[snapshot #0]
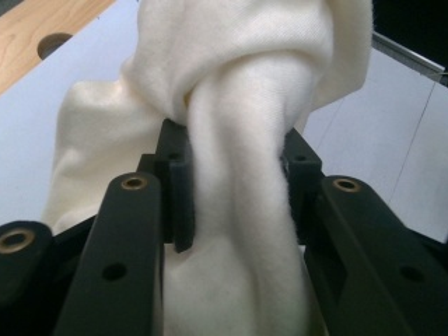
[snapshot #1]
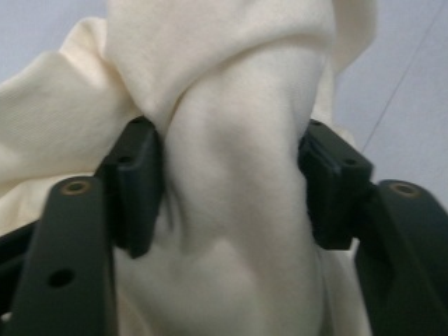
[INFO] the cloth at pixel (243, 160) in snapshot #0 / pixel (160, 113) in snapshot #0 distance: 1.7 inches
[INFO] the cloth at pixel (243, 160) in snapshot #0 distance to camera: 3.5 inches
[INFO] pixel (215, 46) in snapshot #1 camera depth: 3.6 inches
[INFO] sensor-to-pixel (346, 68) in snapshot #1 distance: 5.4 inches
